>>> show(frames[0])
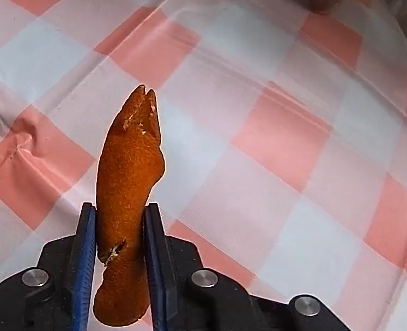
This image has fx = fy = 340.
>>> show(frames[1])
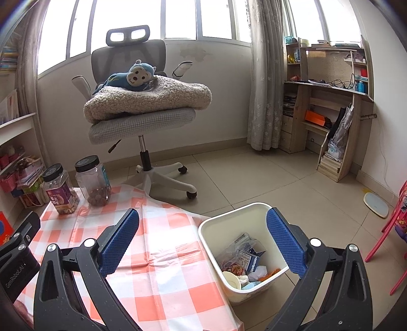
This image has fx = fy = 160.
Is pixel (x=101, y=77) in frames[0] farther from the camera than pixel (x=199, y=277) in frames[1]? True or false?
false
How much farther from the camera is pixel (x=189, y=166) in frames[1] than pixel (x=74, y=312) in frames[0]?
118.7 centimetres
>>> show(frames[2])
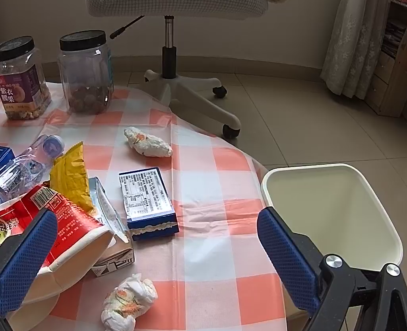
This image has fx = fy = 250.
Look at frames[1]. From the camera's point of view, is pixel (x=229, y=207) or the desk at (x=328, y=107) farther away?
the desk at (x=328, y=107)
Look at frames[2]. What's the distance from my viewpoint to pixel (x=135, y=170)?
33.6 centimetres
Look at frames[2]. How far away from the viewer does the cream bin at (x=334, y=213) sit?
45.4 centimetres
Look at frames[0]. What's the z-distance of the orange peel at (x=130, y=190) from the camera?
11.3 centimetres
